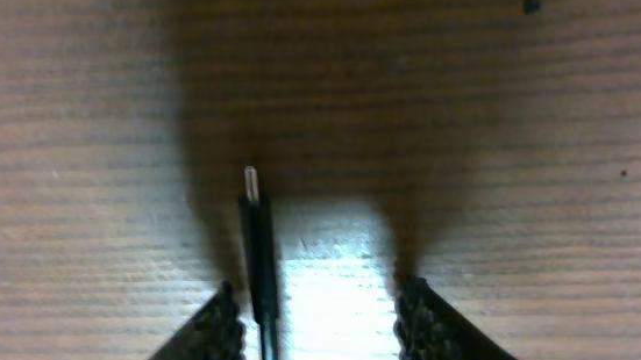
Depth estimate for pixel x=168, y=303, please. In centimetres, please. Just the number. 9.7
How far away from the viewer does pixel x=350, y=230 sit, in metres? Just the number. 0.089
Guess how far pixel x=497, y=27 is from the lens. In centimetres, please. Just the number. 7.2
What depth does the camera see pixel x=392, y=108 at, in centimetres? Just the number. 7.8
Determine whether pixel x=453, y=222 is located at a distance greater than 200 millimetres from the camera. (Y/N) N.
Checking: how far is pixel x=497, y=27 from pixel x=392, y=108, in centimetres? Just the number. 2.4
